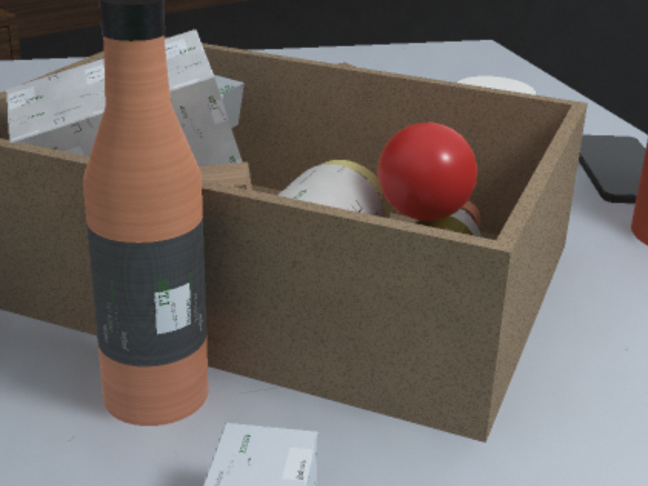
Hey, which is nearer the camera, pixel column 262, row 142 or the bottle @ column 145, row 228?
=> bottle @ column 145, row 228
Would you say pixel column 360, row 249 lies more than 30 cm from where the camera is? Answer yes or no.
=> Yes
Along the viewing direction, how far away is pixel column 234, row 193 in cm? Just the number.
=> 51.0
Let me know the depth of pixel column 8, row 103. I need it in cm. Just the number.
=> 59.5
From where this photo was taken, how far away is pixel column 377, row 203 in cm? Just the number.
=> 64.6
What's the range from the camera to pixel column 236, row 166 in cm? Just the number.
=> 57.8
